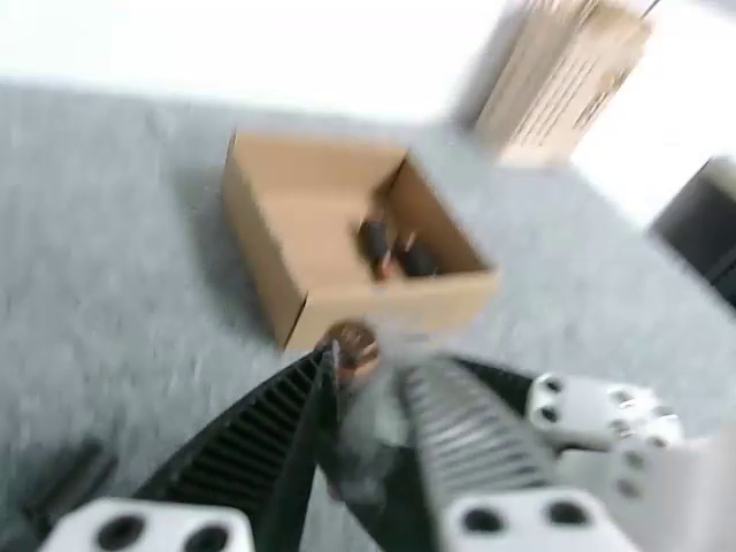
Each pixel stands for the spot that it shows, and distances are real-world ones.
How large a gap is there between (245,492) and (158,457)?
0.182m

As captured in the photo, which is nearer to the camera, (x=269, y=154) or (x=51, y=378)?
(x=51, y=378)

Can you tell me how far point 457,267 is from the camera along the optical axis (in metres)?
0.392

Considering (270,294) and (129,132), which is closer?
(270,294)

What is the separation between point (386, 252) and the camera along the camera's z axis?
386 millimetres

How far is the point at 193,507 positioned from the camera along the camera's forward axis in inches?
3.06

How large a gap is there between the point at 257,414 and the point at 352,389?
22mm

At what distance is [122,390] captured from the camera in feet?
0.837

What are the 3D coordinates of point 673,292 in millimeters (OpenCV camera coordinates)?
(306, 18, 523)

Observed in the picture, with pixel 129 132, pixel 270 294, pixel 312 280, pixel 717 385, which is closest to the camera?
pixel 270 294

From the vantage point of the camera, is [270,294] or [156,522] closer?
[156,522]

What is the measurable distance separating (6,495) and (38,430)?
0.029 meters

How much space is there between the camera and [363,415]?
0.107 meters

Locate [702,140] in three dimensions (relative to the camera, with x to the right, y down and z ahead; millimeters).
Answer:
(659, -265, 1027)

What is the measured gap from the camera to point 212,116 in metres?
0.445

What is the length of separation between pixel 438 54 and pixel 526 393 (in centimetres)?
51.5

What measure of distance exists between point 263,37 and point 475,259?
0.278 metres

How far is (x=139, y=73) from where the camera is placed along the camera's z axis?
435 mm

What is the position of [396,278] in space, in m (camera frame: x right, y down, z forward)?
(0.021, 0.003, 0.384)

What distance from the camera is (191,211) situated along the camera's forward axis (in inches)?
14.10

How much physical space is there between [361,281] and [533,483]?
29.2 cm

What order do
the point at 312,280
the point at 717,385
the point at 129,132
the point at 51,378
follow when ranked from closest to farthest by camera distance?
the point at 51,378
the point at 312,280
the point at 129,132
the point at 717,385

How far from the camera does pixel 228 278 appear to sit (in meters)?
0.329
